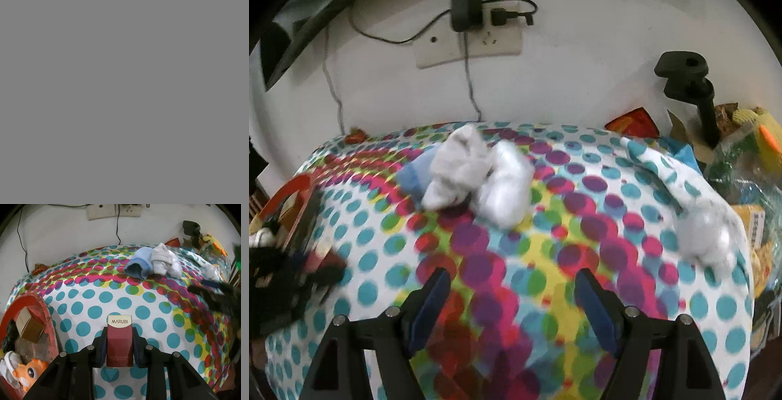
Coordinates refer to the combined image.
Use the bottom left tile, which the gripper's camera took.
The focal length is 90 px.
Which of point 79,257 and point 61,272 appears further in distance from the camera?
point 79,257

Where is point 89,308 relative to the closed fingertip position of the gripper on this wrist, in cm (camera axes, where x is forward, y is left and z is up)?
(2.0, 5.1, 3.2)

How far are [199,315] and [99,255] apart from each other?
11.83 inches

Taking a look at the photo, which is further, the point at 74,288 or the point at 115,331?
the point at 74,288

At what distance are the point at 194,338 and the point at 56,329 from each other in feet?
0.78

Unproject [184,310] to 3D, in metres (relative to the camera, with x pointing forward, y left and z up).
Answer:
(0.144, -0.120, -0.006)

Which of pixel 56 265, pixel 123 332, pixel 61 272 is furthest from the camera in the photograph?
pixel 56 265

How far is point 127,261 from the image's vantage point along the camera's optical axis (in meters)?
0.22

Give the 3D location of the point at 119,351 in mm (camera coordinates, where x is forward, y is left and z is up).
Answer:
(89, 0, -47)

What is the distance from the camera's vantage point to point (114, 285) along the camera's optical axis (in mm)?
176

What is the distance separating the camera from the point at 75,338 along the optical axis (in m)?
0.12

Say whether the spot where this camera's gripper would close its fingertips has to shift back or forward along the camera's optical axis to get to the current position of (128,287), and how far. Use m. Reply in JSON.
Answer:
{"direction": "forward", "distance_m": 0.043}

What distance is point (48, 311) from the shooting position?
107 mm

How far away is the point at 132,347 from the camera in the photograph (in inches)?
3.59

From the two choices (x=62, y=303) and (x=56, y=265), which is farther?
(x=56, y=265)

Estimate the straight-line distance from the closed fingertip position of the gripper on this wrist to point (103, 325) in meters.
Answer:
0.03

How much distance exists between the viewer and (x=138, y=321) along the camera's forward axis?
0.448 feet

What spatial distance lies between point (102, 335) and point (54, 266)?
0.994 ft

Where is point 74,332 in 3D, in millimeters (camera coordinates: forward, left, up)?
(128, 71, -41)

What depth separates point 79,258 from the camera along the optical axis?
9.67 inches

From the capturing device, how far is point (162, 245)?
0.487 ft

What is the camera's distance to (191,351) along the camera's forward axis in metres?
0.10

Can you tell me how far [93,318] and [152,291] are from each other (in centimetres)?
11.7

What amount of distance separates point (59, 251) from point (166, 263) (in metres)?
0.33

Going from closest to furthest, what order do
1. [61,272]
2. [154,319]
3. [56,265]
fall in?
[154,319] → [61,272] → [56,265]

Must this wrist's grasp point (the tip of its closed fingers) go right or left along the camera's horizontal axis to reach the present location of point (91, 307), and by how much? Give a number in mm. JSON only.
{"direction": "left", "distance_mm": 47}

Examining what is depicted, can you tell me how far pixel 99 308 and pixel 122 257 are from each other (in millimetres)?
166
